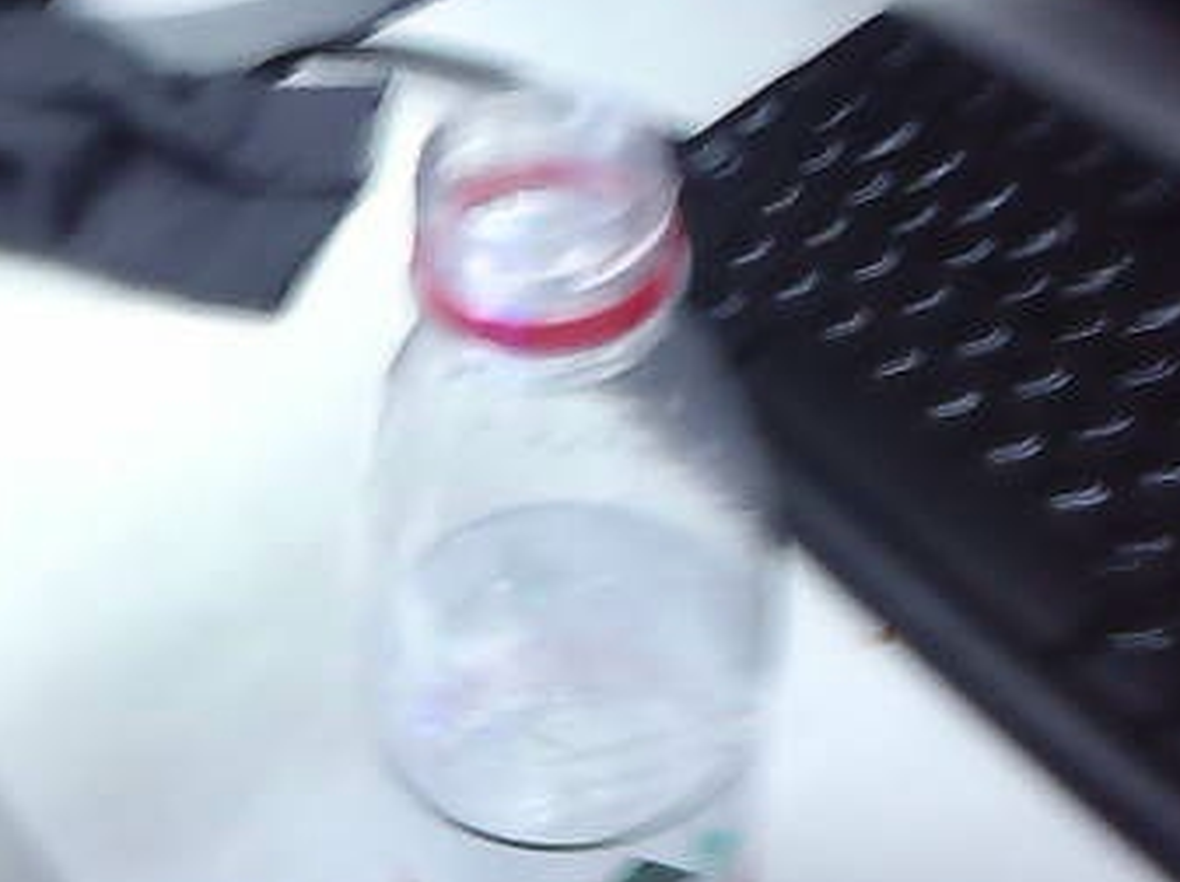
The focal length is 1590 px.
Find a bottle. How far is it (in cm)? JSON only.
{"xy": [575, 642], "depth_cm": 20.4}
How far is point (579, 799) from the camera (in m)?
0.221
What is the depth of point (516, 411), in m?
0.189
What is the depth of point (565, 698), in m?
0.209
